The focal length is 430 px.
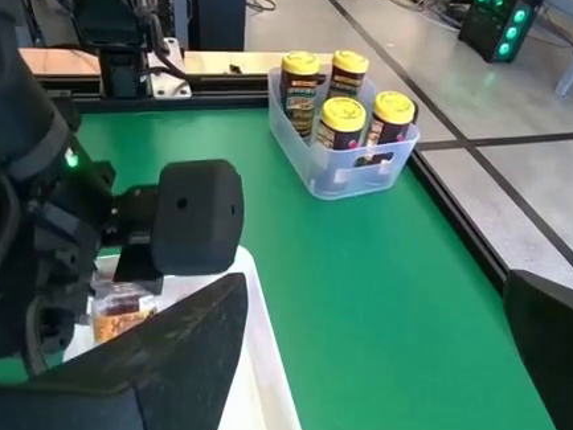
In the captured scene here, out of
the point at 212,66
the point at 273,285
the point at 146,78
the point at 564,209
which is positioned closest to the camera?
the point at 273,285

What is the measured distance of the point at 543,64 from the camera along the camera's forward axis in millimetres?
3161

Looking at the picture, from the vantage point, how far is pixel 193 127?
0.613 m

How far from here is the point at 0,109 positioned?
6.43 inches

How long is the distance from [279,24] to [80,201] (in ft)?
10.100

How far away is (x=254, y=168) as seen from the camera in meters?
0.562

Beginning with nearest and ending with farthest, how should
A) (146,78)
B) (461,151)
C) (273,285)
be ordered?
(273,285) → (146,78) → (461,151)

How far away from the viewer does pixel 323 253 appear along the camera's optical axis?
0.471m

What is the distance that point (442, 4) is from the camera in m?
3.669

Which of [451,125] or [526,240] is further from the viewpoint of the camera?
[451,125]

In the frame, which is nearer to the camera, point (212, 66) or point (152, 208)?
point (152, 208)

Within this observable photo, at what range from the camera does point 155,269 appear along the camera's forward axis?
0.253m

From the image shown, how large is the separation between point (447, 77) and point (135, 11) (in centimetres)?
266.6

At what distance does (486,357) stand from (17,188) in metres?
0.398

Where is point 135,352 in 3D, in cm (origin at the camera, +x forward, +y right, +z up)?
(6.7, -2.3, -2.1)

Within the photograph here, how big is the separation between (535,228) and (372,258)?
168.1 centimetres

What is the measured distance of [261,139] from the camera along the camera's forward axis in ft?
2.001

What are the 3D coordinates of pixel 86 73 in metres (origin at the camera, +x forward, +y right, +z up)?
(0.672, -0.295, 0.211)

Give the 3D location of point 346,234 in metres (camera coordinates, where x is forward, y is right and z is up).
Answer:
(0.494, 0.070, -0.023)

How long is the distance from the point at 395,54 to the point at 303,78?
2648 millimetres

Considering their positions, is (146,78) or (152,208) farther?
(146,78)

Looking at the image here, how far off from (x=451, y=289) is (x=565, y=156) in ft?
7.628

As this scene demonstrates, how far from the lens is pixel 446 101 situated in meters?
2.544
